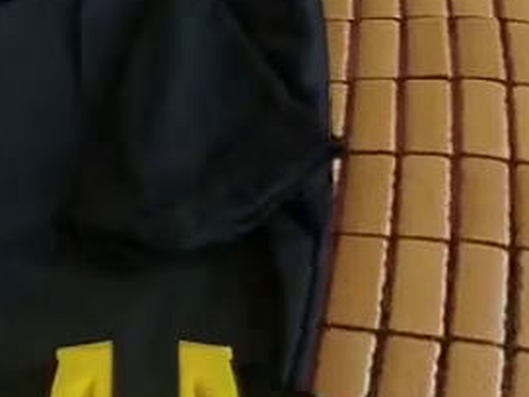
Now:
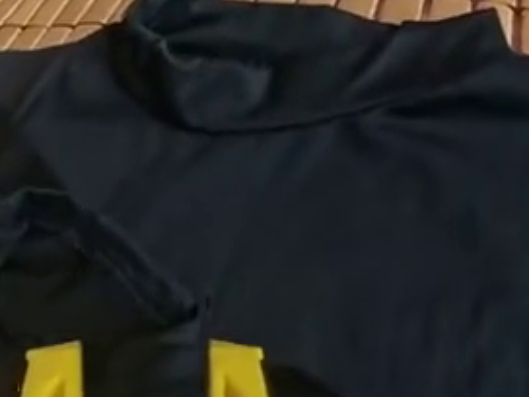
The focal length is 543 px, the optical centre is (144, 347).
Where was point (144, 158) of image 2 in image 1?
out of view
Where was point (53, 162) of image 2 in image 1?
out of view
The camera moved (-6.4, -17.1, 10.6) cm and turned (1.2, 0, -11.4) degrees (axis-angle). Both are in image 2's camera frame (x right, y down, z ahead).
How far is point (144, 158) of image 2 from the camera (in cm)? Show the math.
Same point in image 1: out of view, so can't triangulate
Depth ≈ 25.7 cm
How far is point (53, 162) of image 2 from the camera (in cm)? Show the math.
Same point in image 1: out of view, so can't triangulate
Depth ≈ 27.3 cm
